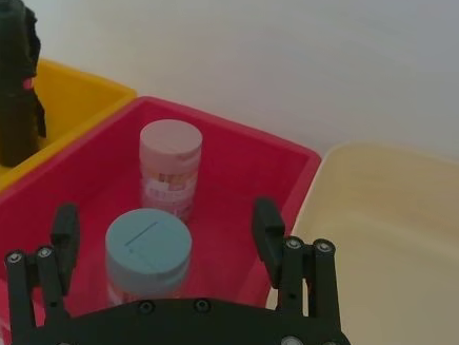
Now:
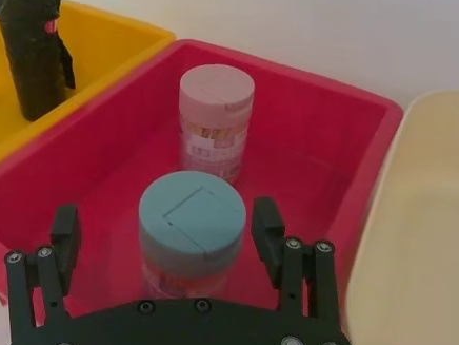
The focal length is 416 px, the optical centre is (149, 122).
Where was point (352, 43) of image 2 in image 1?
[285, 102]
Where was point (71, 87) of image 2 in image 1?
[42, 136]
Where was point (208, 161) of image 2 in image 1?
[164, 202]
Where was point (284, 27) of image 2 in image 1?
[230, 87]
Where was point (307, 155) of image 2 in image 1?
[249, 197]
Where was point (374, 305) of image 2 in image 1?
hidden
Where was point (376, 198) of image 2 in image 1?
[294, 229]
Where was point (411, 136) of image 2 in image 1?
[330, 180]
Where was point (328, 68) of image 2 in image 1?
[268, 121]
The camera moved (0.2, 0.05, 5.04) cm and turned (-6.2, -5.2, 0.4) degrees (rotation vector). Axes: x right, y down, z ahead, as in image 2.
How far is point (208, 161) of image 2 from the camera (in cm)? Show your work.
Same point in image 1: (164, 202)
Lens distortion: small
Without the rotation = (164, 202) rotated by (6.2, 5.2, -0.4) degrees = (202, 156)
Disparity in x = 202 - 208 = -6 px, too small to triangulate
Depth by eye ≈ 28.8 cm
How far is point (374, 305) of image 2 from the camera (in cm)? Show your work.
Same point in image 1: hidden, so can't triangulate
Depth by eye ≈ 24.0 cm
